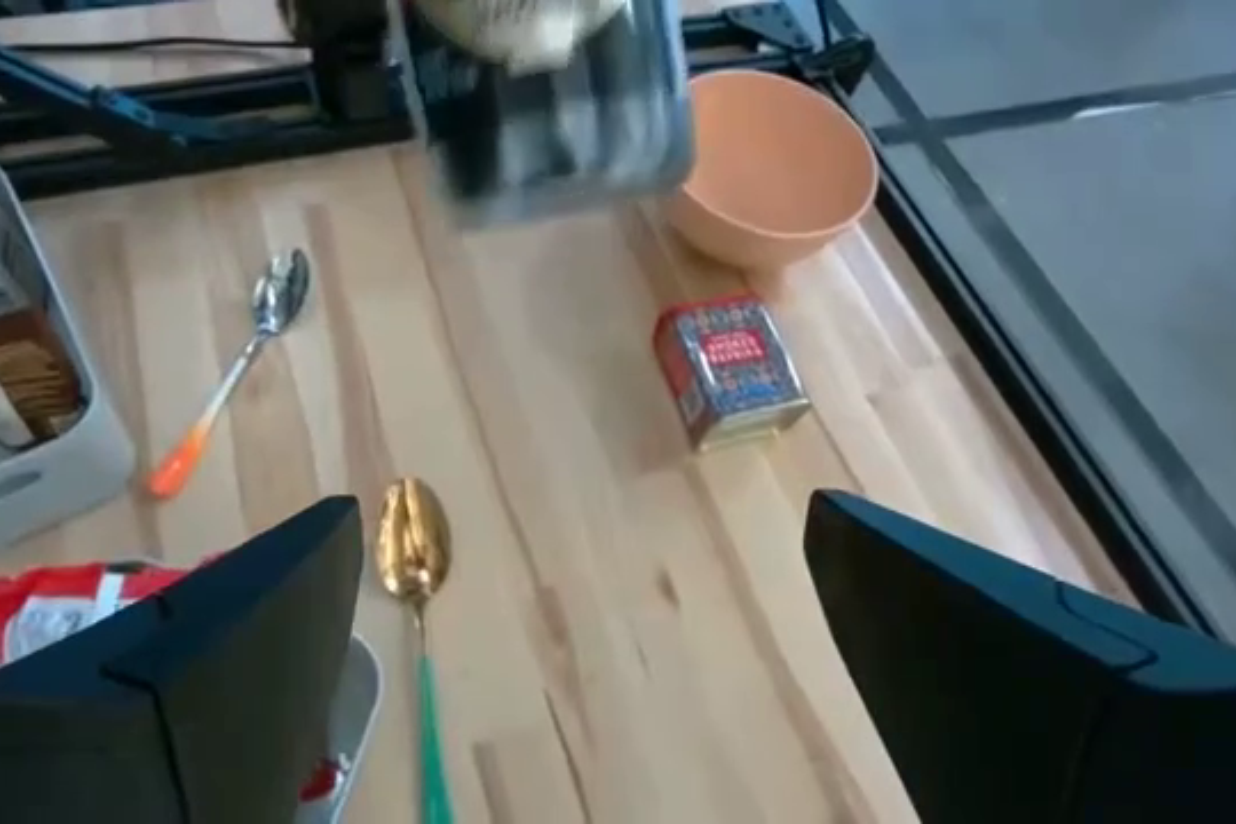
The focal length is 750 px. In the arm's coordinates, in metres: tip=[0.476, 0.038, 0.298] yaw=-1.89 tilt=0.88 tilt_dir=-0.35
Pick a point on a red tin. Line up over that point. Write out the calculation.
Red tin: pixel (733, 365)
Where the gripper would land: (526, 743)
Gap right in the image ≈ 0.118 m
Gap up in the image ≈ 0.200 m
Image right, in the arm's axes = (cos(yaw), sin(yaw)) = (cos(-1.89), sin(-1.89)) = (-0.314, -0.949)
Image up, in the arm's axes = (-sin(yaw), cos(yaw)) = (0.949, -0.314)
Move = gap right · image right + gap up · image up = 0.118 · (-0.314, -0.949) + 0.200 · (0.949, -0.314) = (0.153, -0.175) m
Target = tip + move = (0.476, 0.038) + (0.153, -0.175) = (0.629, -0.137) m
Length of the move = √(0.153² + (-0.175)²) = 0.232 m
Lined up before moving (within 0.02 m)? 0.232 ≥ 0.02, so no
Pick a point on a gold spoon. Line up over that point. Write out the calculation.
Gold spoon: pixel (413, 550)
Where the gripper would land: (526, 743)
Gap right in the image ≈ -0.061 m
Gap up in the image ≈ 0.089 m
Image right, in the arm's axes = (cos(yaw), sin(yaw)) = (cos(-1.89), sin(-1.89)) = (-0.314, -0.949)
Image up, in the arm's axes = (-sin(yaw), cos(yaw)) = (0.949, -0.314)
Move = gap right · image right + gap up · image up = -0.061 · (-0.314, -0.949) + 0.089 · (0.949, -0.314) = (0.104, 0.030) m
Target = tip + move = (0.476, 0.038) + (0.104, 0.030) = (0.580, 0.068) m
Length of the move = √(0.104² + 0.030²) = 0.108 m
Lined up before moving (within 0.02 m)? 0.108 ≥ 0.02, so no
